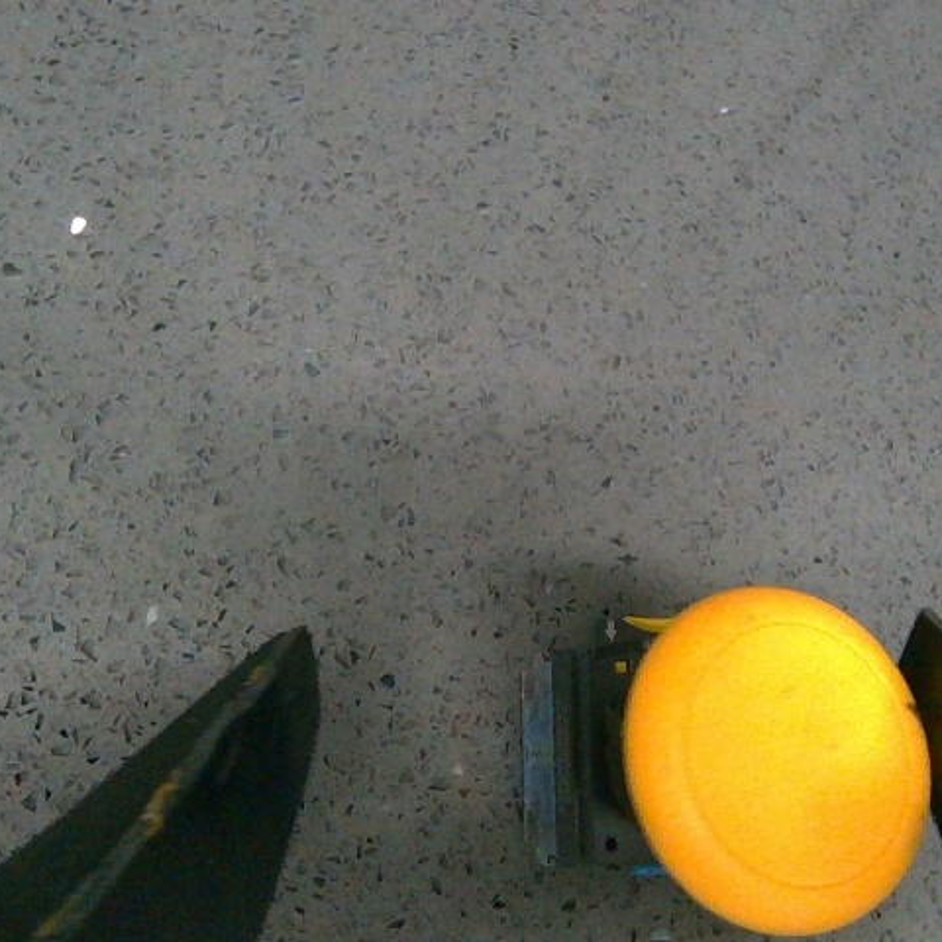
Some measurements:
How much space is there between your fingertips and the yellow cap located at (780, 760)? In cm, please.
The yellow cap located at (780, 760) sits 2.8 centimeters from the gripper's fingertips.
